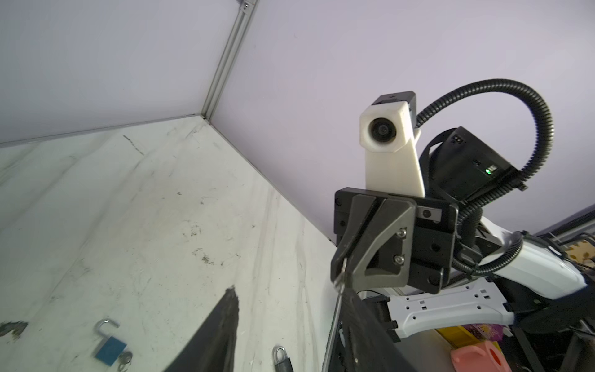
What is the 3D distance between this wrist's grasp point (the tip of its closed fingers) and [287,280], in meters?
0.475

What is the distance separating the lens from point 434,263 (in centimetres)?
17.2

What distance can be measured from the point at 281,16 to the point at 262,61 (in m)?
0.126

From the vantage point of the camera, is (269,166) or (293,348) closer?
(293,348)

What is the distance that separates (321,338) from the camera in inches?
19.12

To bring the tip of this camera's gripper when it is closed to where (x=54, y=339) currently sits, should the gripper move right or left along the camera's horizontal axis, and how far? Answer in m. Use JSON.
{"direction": "left", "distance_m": 0.308}

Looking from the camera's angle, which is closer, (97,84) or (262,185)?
(97,84)

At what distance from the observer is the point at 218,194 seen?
1.902ft

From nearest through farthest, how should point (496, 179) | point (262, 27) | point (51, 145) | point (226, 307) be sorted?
point (226, 307), point (496, 179), point (51, 145), point (262, 27)

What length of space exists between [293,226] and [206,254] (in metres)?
0.291

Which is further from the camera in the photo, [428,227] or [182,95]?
[182,95]

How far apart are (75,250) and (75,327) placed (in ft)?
0.365

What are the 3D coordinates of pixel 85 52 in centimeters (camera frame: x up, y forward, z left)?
(22.8, 38.9, 38.6)

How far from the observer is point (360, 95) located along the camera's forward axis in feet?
1.985

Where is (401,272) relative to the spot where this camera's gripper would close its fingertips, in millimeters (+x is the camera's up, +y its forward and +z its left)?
(-15, 70, -87)

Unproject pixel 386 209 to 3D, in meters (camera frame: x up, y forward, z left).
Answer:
(-0.019, 0.165, -0.074)

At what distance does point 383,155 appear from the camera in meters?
0.177

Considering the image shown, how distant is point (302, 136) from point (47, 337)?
2.153 feet

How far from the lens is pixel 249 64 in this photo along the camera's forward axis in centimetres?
68.5

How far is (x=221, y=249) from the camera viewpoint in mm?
483

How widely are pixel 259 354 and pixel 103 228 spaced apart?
358 millimetres

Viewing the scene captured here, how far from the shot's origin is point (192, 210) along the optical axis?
19.84 inches

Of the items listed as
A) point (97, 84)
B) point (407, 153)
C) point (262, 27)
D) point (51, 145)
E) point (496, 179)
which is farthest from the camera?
point (262, 27)

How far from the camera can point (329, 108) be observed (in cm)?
64.8

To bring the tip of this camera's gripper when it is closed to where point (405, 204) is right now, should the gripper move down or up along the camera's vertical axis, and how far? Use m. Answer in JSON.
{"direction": "up", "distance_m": 0.035}

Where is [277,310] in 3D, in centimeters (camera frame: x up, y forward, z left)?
(-26.6, 46.6, 3.3)

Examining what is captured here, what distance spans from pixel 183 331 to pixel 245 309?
0.117 meters
